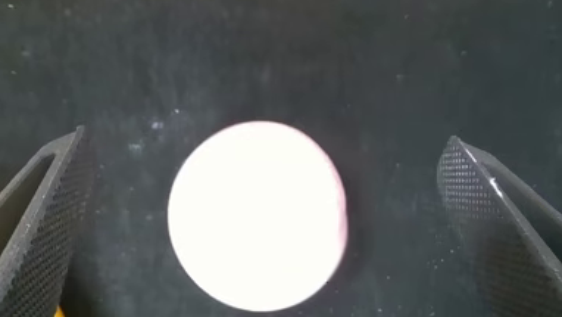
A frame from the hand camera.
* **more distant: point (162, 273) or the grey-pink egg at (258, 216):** point (162, 273)
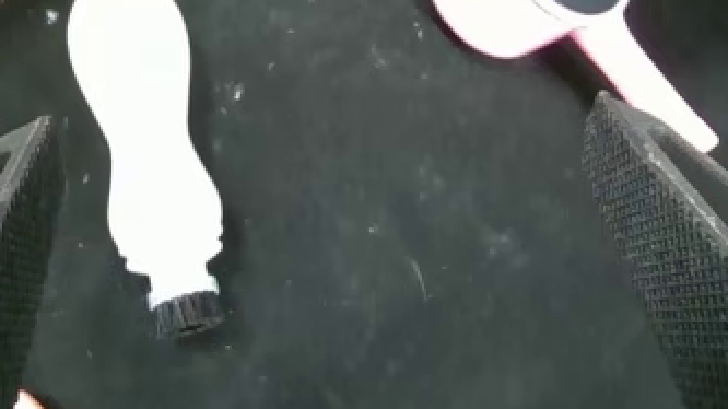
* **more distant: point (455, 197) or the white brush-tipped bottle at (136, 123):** point (455, 197)
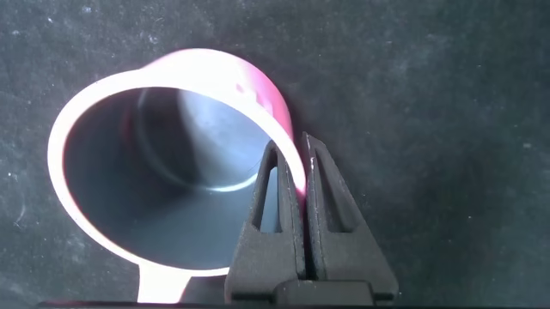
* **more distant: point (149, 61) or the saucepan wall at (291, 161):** point (149, 61)
